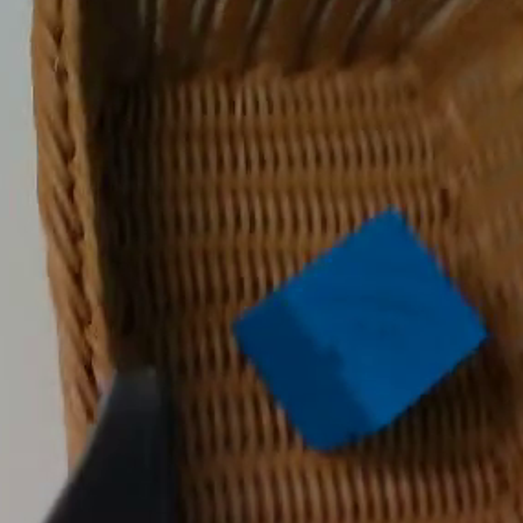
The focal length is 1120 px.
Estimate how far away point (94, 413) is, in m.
0.318
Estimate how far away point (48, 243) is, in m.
0.337
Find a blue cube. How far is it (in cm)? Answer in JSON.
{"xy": [356, 325], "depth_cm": 34.5}
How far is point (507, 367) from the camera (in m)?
0.407
